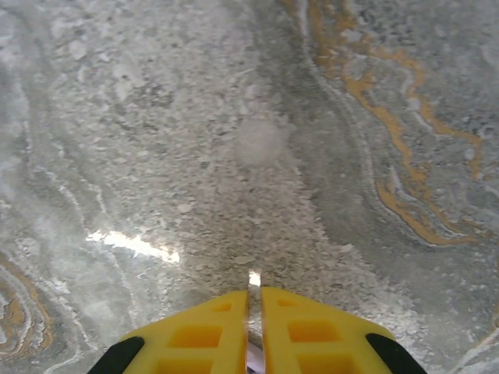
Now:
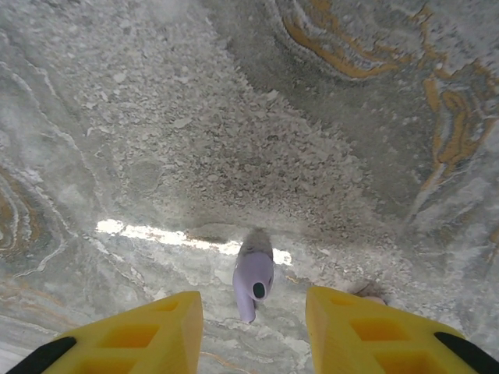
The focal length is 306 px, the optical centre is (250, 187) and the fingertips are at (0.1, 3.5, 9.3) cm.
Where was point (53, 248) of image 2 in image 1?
[65, 358]
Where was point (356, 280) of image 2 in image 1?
out of view
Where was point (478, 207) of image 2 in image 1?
out of view
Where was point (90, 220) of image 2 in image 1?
[116, 336]
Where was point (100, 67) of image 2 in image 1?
[164, 195]
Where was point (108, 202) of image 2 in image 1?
[142, 321]
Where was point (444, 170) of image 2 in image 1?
[498, 333]
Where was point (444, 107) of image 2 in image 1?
out of view
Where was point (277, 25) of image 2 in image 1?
[369, 186]
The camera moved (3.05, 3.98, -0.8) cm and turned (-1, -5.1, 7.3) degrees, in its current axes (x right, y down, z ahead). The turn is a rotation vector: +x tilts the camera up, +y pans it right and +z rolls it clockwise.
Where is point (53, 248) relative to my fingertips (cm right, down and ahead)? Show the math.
Match in image 1: (65, 358)
Lens distortion: small
With the camera's turn undone = (65, 358) rotated by (1, 5.1, -7.3) degrees = (123, 363)
Parallax in y = 363 - 248 = 115 px
Pixels from centre = 363 - 187 = 176 px
Depth = (focal length * move down - pixels from centre * move ahead) / parallax = (306 * 3.98 - 176 * (-0.8)) / 115 = (1217.88 - (-140.8)) / 115 = 1358.68 / 115 = 11.8 cm
Right of the camera = (x - centre x) * depth / focal length = (53 - 250) * 11.8 / 306 = -7.6 cm
Down from the camera = (y - centre y) * depth / focal length = (248 - 187) * 11.8 / 306 = 2.4 cm
Offset = (right, down, depth) - fingertips = (-7.6, 2.4, 11.8) - (0.1, 3.5, 9.3) = (-7.7, -1.1, 2.5) cm
Between the fingers? no
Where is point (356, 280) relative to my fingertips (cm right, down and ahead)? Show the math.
Match in image 1: out of view, so can't triangulate
Estimated depth: about 11.4 cm
Right of the camera = (x - centre x) * depth / focal length = (356 - 250) * 11.4 / 306 = 3.9 cm
Down from the camera = (y - centre y) * depth / focal length = (280 - 187) * 11.4 / 306 = 3.5 cm
Offset = (right, down, depth) - fingertips = (3.9, 3.5, 11.4) - (0.1, 3.5, 9.3) = (3.8, 0.0, 2.1) cm
Between the fingers? no
